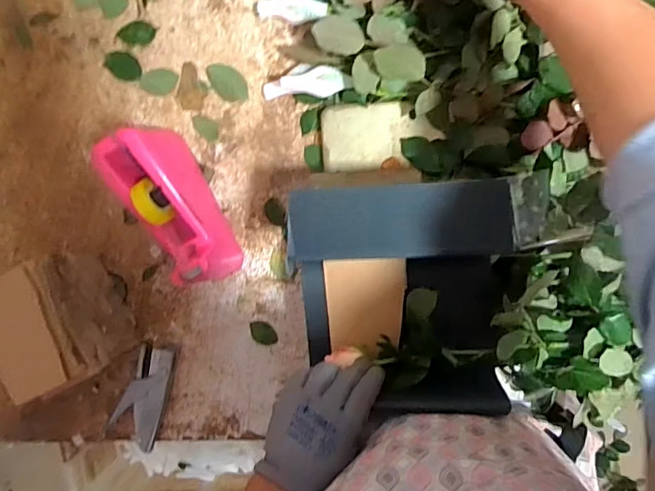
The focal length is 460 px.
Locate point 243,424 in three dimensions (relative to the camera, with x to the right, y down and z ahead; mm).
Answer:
(-117, 248, 644)

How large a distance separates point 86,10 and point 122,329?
405mm

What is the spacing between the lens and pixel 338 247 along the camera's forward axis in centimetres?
45.5

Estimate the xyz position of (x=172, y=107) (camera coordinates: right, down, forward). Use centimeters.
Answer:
(-19.7, -17.6, 59.2)

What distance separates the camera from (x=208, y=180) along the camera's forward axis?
1.983 feet

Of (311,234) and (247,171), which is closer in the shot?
(311,234)

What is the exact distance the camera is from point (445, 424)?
16.21 inches

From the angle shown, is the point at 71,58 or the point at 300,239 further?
the point at 71,58

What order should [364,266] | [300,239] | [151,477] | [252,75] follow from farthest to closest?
[151,477] → [252,75] → [364,266] → [300,239]

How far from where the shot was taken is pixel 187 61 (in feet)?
1.937

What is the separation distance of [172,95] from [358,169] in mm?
256

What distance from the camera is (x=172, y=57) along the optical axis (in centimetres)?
59.1

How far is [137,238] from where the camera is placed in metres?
0.629

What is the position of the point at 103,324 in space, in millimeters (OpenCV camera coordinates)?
(-272, 96, 567)

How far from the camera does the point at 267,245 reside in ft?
2.017

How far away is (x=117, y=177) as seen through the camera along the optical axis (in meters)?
0.517

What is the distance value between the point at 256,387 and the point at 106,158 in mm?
349

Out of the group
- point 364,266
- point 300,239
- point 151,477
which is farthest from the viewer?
point 151,477

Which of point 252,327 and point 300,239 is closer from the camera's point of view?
point 300,239

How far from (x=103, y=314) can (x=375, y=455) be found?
1.245ft

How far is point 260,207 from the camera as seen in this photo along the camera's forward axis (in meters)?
0.608

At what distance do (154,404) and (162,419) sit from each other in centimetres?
2.5

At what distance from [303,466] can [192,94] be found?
455 mm
